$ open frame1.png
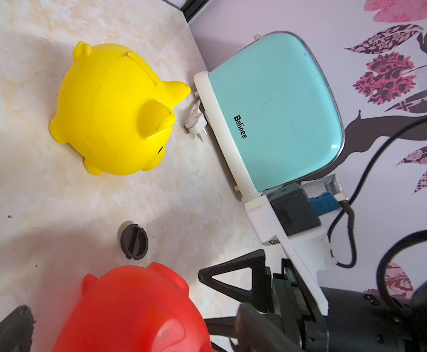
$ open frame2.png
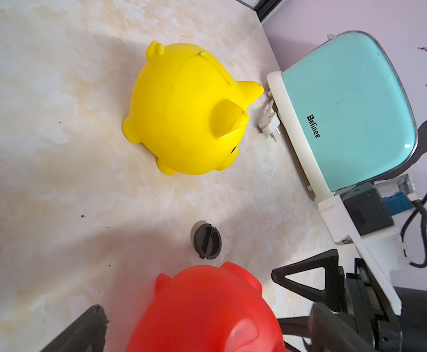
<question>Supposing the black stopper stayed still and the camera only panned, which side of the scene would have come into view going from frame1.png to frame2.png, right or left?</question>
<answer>Left</answer>
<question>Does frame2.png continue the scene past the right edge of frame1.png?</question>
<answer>No</answer>
